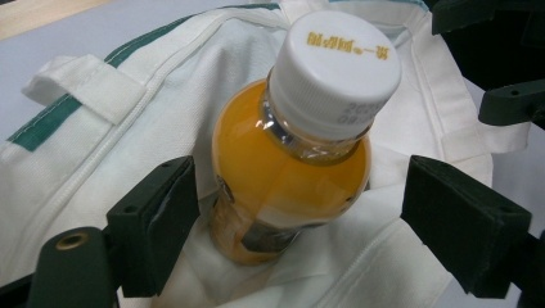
<question>Camera-to-white cap range in cm? Format: JSON</question>
<answer>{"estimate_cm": 6.3}</answer>
<question>Before the grasp: does the white cap fit within a 4 centimeters grip aperture? Format: JSON</question>
<answer>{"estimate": true}</answer>
